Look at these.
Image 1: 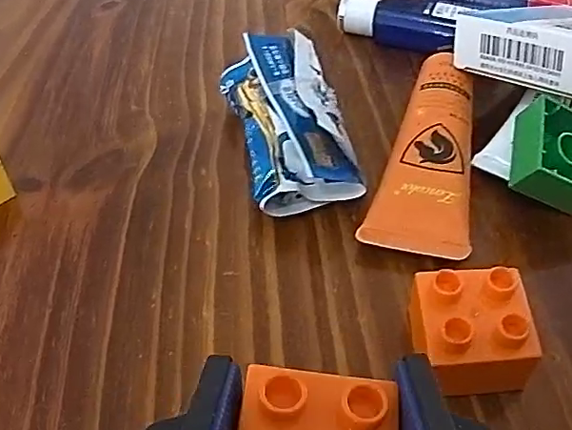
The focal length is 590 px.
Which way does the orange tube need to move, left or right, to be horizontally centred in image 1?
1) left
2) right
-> 1)
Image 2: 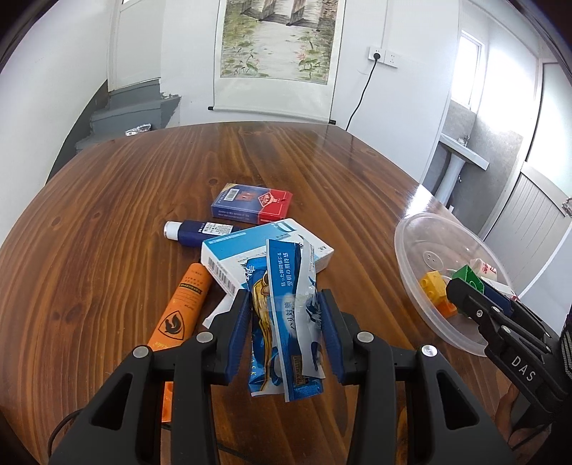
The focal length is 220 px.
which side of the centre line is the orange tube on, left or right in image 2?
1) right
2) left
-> 2)
